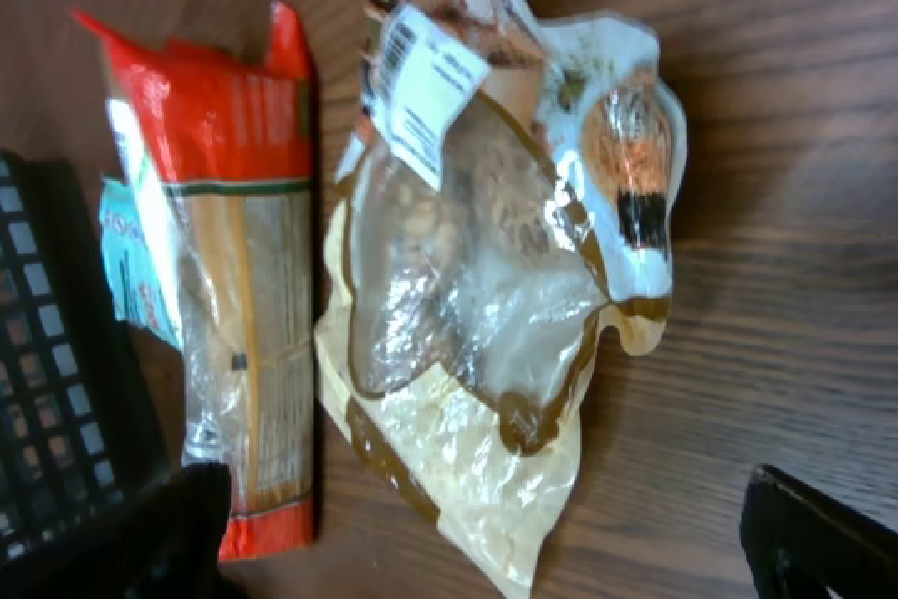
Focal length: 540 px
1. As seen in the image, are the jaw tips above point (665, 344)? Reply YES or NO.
NO
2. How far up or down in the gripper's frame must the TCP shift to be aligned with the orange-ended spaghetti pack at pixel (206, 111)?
up: 0.049 m
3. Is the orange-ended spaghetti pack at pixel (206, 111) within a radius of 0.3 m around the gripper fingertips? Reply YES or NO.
YES
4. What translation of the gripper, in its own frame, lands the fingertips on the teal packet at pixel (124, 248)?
left: 0.243 m, down: 0.051 m, forward: 0.270 m
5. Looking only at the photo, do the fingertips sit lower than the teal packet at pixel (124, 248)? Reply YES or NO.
YES
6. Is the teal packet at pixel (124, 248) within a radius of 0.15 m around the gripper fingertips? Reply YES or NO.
NO
